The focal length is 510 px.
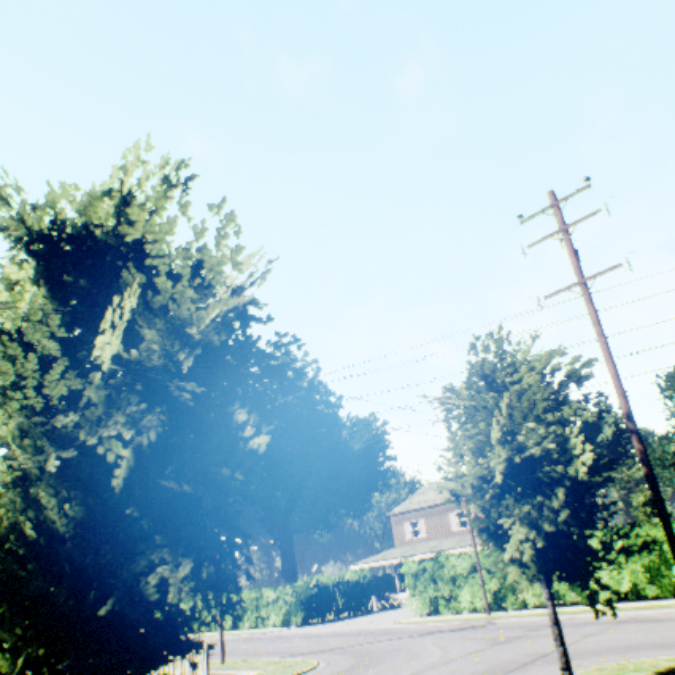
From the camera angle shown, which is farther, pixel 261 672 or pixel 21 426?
pixel 261 672

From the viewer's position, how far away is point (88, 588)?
357cm

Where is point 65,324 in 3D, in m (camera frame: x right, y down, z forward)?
(-2.45, -0.09, 4.66)

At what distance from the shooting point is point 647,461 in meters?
11.2

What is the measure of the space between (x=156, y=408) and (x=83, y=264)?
160 cm

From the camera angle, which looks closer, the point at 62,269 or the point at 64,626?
the point at 64,626

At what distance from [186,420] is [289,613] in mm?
37055

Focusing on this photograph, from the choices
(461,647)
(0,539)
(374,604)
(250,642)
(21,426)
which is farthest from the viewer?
(374,604)

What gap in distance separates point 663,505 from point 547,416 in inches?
164

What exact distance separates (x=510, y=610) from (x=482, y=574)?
2.40 metres

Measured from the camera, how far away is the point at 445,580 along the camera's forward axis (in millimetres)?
28340

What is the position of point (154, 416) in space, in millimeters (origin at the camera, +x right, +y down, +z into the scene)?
(-1369, 614, 3799)

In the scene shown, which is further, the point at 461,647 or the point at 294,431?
the point at 461,647

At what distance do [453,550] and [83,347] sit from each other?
39.5 m

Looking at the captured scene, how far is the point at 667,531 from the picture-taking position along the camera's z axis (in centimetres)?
1058

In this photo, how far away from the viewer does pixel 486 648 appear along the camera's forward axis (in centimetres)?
1579

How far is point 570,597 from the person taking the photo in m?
23.6

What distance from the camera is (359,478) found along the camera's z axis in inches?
2616

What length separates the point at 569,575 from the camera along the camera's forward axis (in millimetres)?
9605

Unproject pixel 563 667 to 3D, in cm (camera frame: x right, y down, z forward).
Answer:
(412, 606, 873)

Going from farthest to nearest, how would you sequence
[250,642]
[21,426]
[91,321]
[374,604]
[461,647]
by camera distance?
1. [374,604]
2. [250,642]
3. [461,647]
4. [91,321]
5. [21,426]

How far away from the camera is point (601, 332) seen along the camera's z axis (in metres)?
12.7

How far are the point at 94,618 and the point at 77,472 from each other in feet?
3.93
